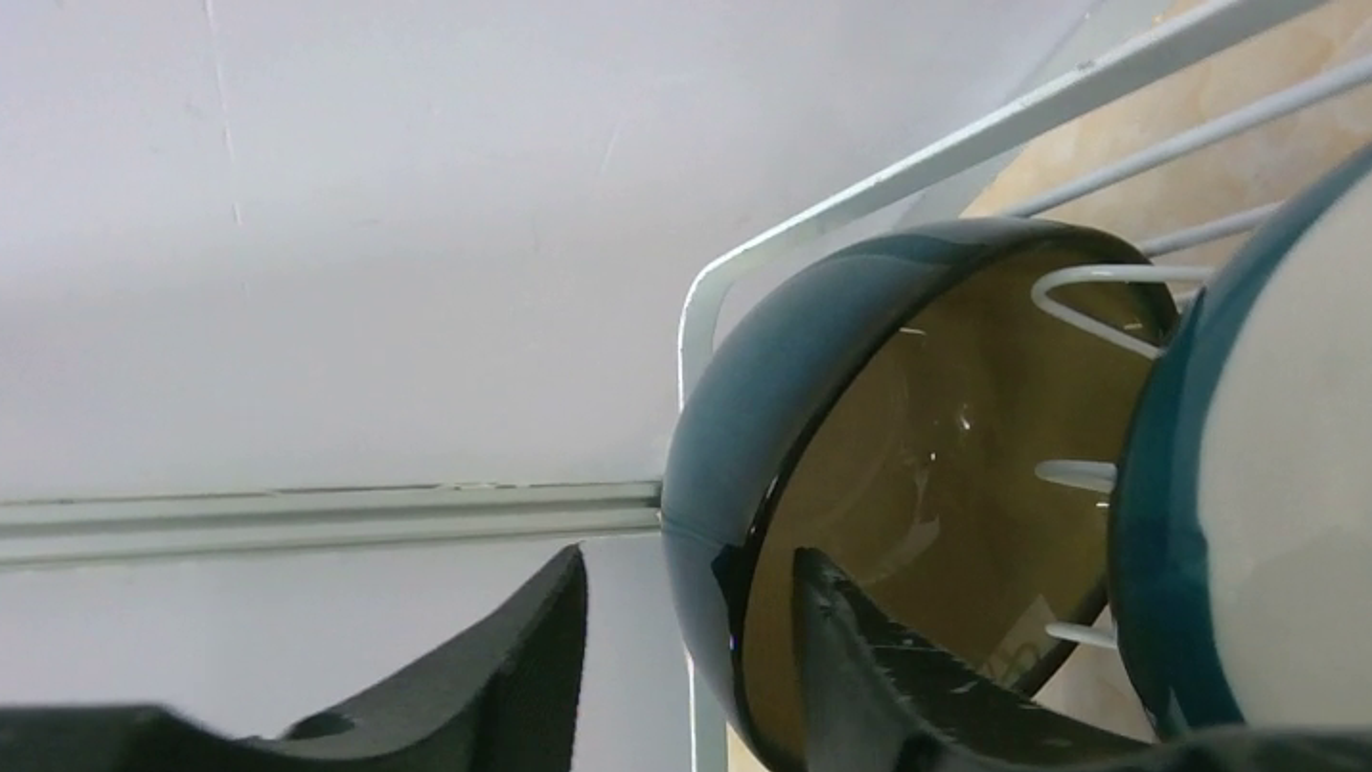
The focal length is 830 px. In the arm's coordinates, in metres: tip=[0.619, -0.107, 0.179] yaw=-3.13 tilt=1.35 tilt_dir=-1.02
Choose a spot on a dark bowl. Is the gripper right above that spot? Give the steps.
Dark bowl: pixel (893, 387)
Going straight down, the gripper lands at: (690, 567)
Error right in the picture: about -0.005 m, ignoring height (the point only appears right of the landing spot because of the viewpoint)
Error up in the picture: about 0.038 m
Picture right, in the arm's axes = (cos(yaw), sin(yaw)) = (cos(-3.13), sin(-3.13)) = (-1.000, -0.012)
Picture up, in the arm's axes = (-sin(yaw), cos(yaw)) = (0.012, -1.000)
Move = error right * picture right + error up * picture up = -0.005 * (-1.000, -0.012) + 0.038 * (0.012, -1.000) = (0.005, -0.038) m
Target = tip + move = (0.619, -0.107) + (0.005, -0.038) = (0.624, -0.145) m
Length of the move = sqrt(0.005^2 + (-0.038)^2) = 0.038 m
Lined up (within 0.02 m)? 0.038 >= 0.02, so no
